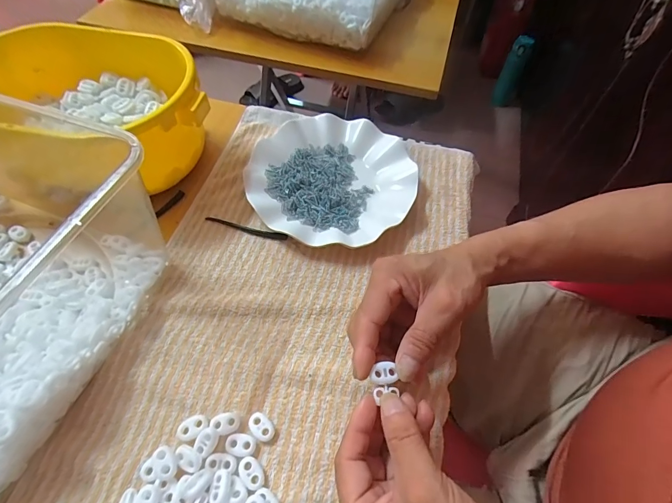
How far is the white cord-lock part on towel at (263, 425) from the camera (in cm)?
28.3
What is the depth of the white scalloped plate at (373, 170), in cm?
41.1
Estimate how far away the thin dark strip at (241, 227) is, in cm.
38.3
